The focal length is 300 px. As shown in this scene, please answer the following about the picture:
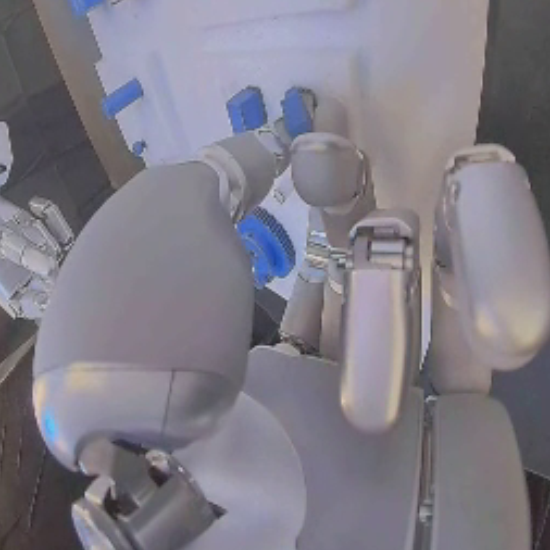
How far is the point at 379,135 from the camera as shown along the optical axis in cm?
12.4

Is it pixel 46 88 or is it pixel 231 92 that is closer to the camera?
pixel 231 92

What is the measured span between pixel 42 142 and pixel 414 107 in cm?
126.4

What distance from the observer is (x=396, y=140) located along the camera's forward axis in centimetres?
12.0

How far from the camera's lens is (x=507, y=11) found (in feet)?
0.206

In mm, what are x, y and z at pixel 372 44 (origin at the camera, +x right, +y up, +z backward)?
(41, 73, -98)

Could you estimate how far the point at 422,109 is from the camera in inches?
4.06

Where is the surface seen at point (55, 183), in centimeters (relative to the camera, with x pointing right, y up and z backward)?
(-91.6, 25.3, -98.0)

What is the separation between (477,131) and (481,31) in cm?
3.4

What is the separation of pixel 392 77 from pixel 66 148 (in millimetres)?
1290

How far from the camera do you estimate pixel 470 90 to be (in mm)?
86

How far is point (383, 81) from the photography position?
0.348 ft

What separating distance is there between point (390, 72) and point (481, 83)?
3.8 cm

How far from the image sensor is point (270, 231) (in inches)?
8.91

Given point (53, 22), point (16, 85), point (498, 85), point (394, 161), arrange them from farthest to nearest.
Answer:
point (16, 85)
point (53, 22)
point (394, 161)
point (498, 85)

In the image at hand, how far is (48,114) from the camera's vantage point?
32.81 inches

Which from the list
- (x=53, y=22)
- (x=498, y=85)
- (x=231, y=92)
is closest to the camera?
(x=498, y=85)

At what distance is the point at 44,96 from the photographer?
0.788 m

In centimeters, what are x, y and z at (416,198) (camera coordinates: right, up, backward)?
(7.0, 2.7, -13.3)

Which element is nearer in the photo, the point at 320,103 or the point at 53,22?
the point at 320,103

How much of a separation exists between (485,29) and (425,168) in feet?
0.188

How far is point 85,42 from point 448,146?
0.447m

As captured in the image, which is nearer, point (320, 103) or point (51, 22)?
point (320, 103)
